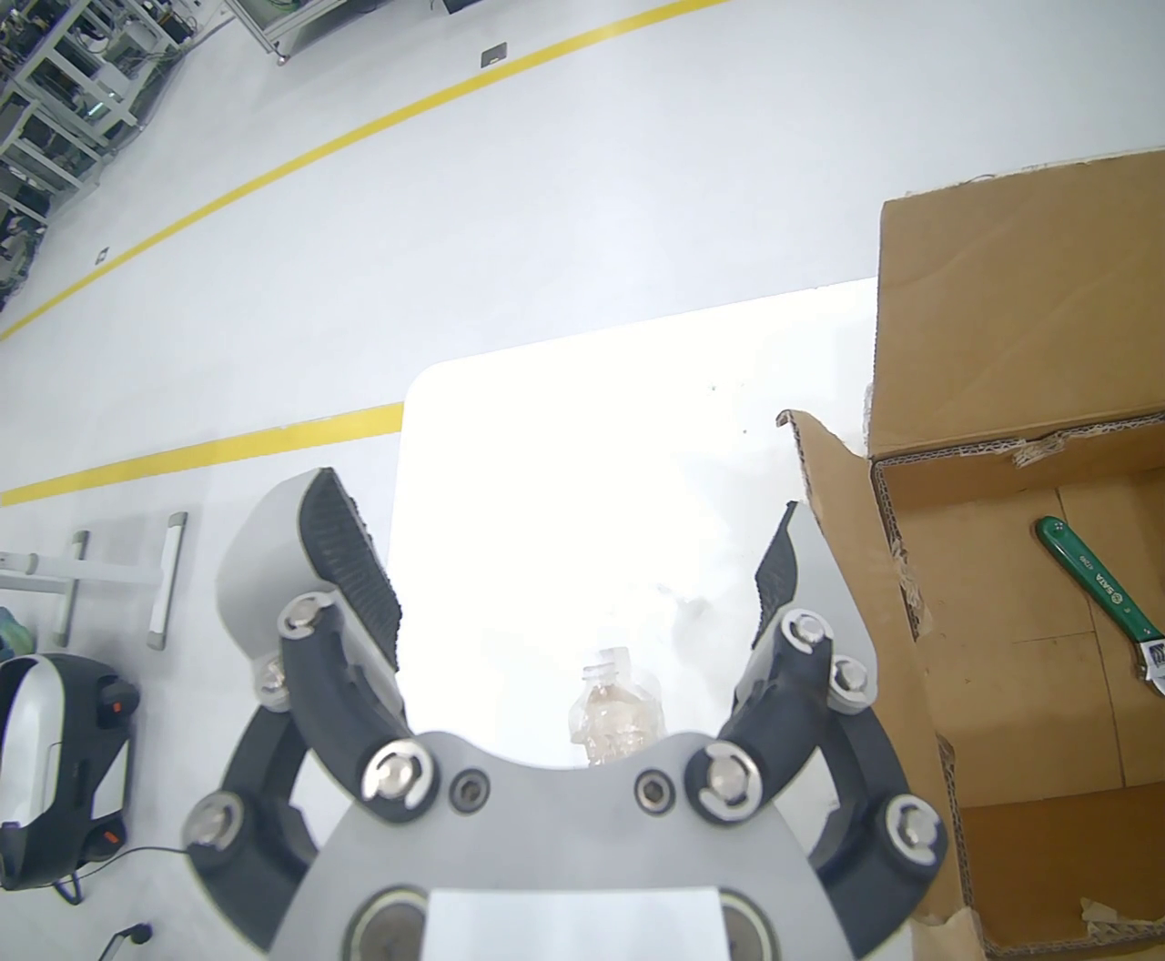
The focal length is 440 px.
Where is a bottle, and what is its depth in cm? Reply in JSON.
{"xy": [616, 719], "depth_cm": 37.7}
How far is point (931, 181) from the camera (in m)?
1.02
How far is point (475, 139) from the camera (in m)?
1.57
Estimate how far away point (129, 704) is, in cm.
134.9
